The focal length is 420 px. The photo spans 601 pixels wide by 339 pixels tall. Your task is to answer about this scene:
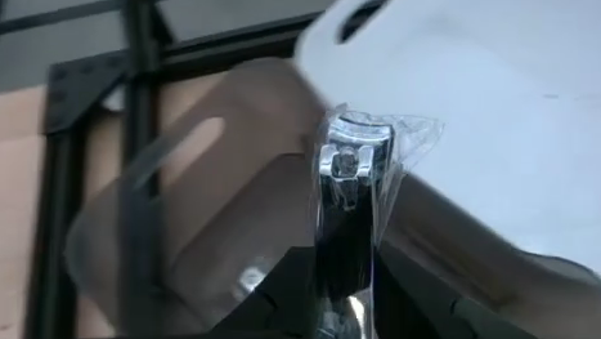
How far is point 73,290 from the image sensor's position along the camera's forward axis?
0.832 ft

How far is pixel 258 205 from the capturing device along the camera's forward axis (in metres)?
0.269

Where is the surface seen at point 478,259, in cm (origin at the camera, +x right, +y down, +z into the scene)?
(10.1, 5.1, 23.3)

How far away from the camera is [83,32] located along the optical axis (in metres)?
1.610

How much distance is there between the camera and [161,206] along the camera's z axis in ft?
0.900

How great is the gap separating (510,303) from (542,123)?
0.117 m

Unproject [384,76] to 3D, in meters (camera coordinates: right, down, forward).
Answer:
(0.058, -0.064, 0.291)

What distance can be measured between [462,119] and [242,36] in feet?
0.537

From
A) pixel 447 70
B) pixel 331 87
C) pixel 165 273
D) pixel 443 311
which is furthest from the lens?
pixel 447 70

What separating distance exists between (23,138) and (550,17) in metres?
0.367

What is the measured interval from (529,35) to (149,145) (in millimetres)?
254

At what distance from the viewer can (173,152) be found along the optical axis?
0.960ft

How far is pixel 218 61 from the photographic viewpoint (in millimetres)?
308

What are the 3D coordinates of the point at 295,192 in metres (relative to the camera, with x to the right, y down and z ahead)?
(-0.003, 0.015, 0.269)

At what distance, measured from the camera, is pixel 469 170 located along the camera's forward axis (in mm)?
257

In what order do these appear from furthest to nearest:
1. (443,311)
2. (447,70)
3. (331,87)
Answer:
(447,70)
(331,87)
(443,311)

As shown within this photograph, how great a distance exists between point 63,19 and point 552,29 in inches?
72.43

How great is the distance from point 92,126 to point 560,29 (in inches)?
12.44

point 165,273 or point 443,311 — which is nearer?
point 443,311

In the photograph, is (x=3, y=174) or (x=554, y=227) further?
(x=3, y=174)

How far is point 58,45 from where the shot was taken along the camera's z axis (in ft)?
5.248

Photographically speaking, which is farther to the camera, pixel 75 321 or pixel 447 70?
pixel 447 70

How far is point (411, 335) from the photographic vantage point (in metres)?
0.072
